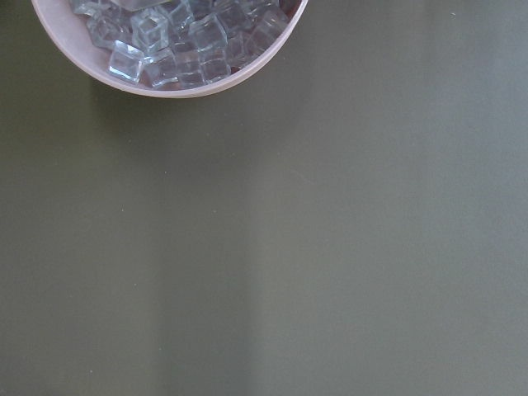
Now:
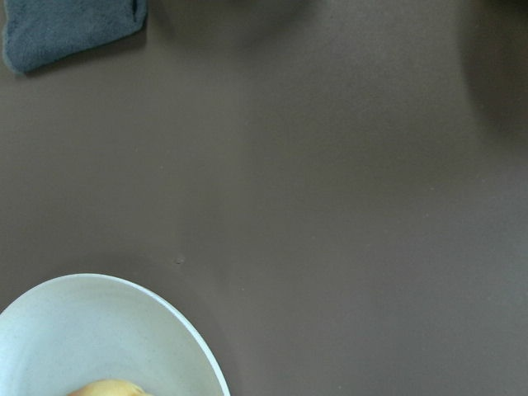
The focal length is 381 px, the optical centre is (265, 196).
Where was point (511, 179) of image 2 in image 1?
[106, 146]
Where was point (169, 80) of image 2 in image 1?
out of view
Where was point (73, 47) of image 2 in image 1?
out of view
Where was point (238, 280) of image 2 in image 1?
out of view
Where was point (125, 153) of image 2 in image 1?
out of view
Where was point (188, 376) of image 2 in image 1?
out of view
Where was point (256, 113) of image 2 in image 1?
out of view
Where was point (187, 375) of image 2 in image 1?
out of view
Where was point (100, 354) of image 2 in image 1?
out of view
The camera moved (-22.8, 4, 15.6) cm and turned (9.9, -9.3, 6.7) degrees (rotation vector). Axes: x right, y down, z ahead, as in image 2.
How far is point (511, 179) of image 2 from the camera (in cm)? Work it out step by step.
Match in image 1: (106, 146)
Lens distortion: small
With the camera's turn undone = (106, 146) rotated by (-9.9, 9.3, -6.7) degrees = (174, 227)
Parallax in x = 174 - 511 = -337 px
Pixels from centre = 174 - 265 = -91 px
Depth = (focal length · move right - pixels from centre · move ahead) / parallax = (381 · (-22.8) - (-91) · 15.6) / (-337) = (-8686.8 - (-1419.6)) / (-337) = -7267.2 / (-337) = 21.6 cm
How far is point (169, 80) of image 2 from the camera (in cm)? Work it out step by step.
Match in image 1: out of view, so can't triangulate
Depth by eye ≈ 28.0 cm
